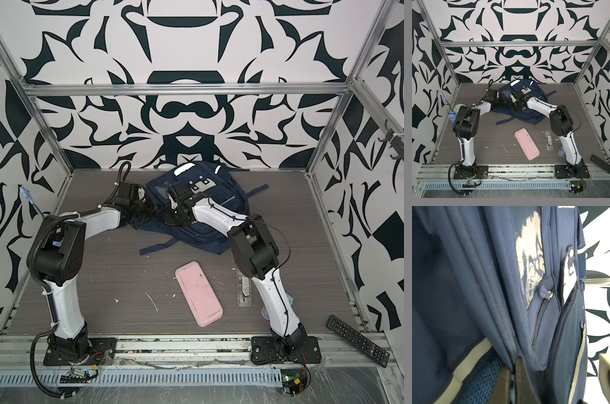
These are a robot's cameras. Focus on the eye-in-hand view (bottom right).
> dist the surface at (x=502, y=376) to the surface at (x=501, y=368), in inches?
0.3 inches
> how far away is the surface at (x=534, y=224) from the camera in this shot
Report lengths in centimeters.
11.4 centimeters
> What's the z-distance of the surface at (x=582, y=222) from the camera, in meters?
0.320 meters
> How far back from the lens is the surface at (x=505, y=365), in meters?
0.083 meters
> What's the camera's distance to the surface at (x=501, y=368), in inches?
3.1 inches
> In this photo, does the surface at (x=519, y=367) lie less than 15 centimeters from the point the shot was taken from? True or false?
True
